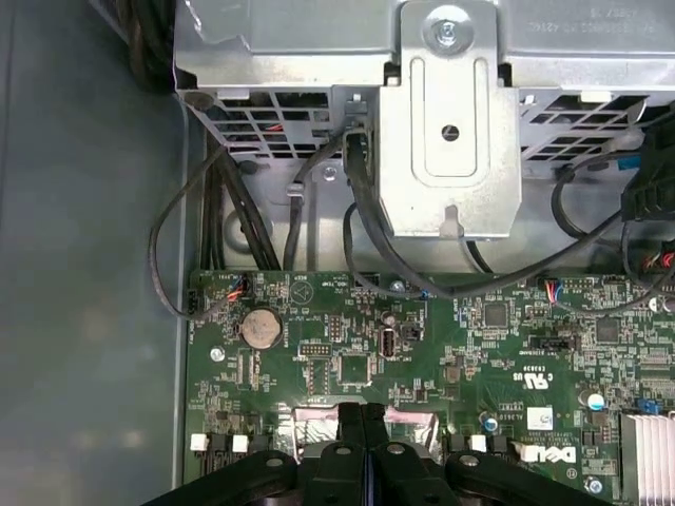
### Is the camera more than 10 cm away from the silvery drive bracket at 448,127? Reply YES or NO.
YES.

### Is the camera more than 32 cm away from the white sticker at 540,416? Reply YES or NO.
NO.

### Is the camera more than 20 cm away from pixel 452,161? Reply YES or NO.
NO.

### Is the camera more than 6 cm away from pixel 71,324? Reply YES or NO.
YES.

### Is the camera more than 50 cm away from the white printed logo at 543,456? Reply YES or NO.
NO.

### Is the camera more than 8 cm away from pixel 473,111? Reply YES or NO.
YES.

